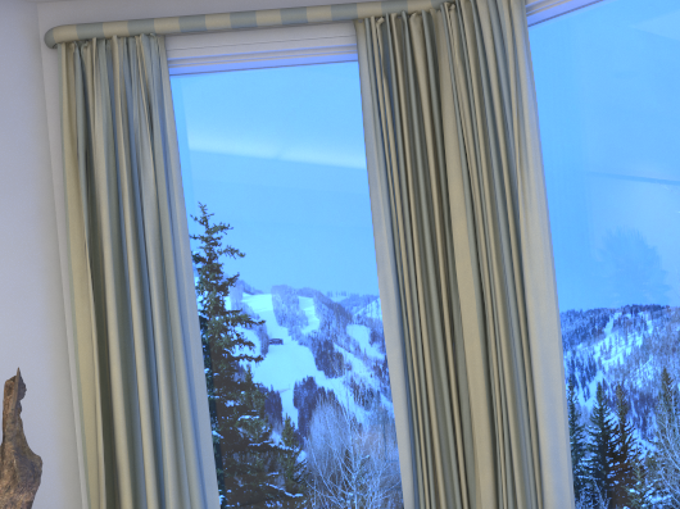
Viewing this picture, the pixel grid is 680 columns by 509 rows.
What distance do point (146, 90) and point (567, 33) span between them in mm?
1256

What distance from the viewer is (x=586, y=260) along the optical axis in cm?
324

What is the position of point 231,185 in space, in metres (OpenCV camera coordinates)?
(-0.34, -0.21, 3.62)

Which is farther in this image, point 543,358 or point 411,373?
point 411,373

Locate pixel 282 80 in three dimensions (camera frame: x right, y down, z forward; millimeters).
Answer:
(-175, -540, 3653)

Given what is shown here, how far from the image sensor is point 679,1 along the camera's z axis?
9.98 feet

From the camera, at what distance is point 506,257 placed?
3.31 m

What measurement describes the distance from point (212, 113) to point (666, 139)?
1.41 m

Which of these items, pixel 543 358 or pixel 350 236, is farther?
pixel 350 236

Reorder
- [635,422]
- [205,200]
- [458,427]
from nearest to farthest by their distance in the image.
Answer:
[635,422] → [458,427] → [205,200]

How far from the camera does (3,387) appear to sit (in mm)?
3351

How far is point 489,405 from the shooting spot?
131 inches

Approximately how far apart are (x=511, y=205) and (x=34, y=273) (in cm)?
143

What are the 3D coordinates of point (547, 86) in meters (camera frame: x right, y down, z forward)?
(0.61, -0.49, 3.37)

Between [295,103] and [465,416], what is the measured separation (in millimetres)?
1113

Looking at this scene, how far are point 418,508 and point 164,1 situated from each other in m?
1.73

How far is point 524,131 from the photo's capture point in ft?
10.7

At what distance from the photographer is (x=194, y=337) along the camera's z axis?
137 inches

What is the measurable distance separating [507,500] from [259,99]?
1461 millimetres

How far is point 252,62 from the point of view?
142 inches

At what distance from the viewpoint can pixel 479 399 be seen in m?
3.34

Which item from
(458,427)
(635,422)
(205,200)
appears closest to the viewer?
(635,422)

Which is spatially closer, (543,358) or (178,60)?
(543,358)
